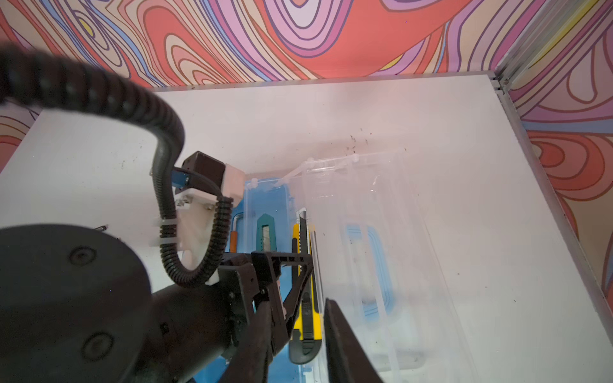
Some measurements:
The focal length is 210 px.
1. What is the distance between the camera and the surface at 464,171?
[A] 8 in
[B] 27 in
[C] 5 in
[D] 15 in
D
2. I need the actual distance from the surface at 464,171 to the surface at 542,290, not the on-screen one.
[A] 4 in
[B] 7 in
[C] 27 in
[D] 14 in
B
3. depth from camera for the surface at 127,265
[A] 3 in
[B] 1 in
A
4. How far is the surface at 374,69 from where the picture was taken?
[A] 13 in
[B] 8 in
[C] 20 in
C
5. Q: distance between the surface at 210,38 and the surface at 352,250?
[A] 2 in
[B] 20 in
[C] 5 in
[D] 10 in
B
